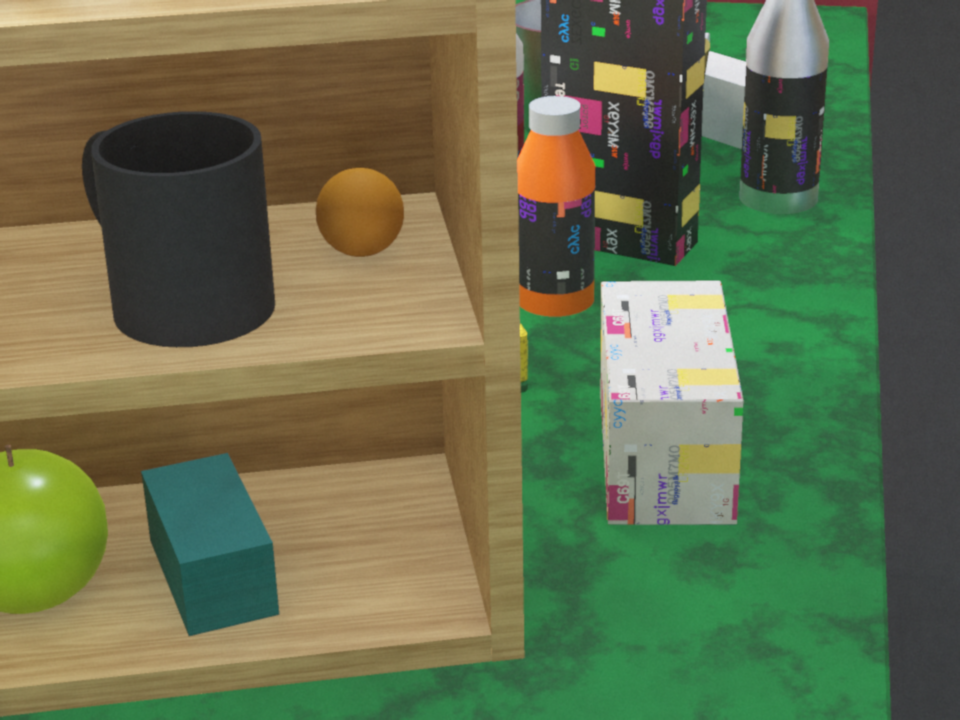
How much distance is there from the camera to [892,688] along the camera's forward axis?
180.6 cm

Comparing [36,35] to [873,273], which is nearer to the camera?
[36,35]

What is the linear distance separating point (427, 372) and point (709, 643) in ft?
0.647

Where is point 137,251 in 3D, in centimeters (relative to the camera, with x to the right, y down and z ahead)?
(-13.8, -4.4, 75.5)

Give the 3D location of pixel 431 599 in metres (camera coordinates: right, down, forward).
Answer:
(-0.022, 0.111, 0.866)

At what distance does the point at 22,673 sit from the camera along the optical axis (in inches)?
32.49

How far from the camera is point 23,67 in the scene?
33.29 inches

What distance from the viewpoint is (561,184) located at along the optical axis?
1099 millimetres

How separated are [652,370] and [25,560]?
31.7 centimetres

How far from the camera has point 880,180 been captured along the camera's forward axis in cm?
286.4

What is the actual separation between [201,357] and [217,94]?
0.518 feet

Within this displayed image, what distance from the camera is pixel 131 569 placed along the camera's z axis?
893 millimetres

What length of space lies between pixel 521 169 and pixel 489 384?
0.353 meters

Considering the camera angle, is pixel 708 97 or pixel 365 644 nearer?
pixel 365 644

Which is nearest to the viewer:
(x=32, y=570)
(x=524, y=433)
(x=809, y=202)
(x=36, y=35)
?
(x=36, y=35)

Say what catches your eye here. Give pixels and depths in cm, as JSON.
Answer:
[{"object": "ball", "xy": [359, 212], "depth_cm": 81.9}, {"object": "bottle", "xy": [556, 212], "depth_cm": 110.8}]

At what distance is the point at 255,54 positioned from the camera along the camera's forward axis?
859 millimetres

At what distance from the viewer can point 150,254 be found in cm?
75.4
